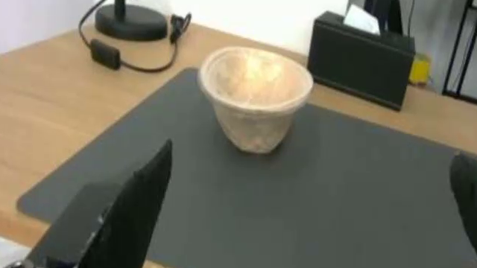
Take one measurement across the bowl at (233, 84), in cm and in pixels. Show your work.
Physical span ≈ 13.7 cm
Edge pixels: (202, 65), (291, 120)
Span in the image = √((291 − 202)² + (120 − 65)²) = 105 px
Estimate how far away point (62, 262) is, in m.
0.08
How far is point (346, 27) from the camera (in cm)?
70.8
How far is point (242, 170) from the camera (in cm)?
45.1
